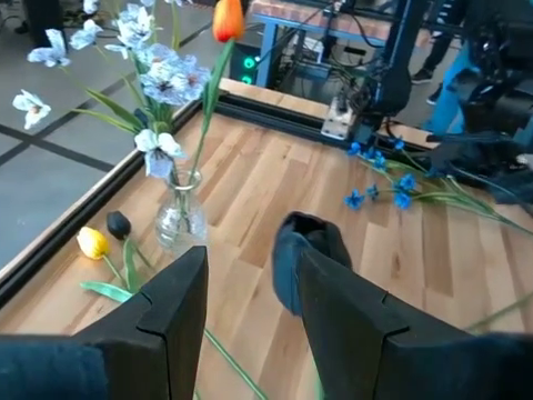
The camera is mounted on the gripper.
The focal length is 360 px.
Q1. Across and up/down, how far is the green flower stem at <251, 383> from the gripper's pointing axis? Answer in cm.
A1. right by 2.0 cm / down by 27.0 cm

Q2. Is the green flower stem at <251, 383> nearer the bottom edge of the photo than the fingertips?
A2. yes

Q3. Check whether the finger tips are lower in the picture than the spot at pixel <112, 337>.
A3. no

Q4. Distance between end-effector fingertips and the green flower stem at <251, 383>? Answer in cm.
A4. 34.2 cm

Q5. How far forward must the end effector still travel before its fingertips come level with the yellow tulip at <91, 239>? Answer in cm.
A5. 35.0 cm

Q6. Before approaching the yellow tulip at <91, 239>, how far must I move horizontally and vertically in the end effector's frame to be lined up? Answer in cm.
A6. left by 19.2 cm / down by 16.0 cm

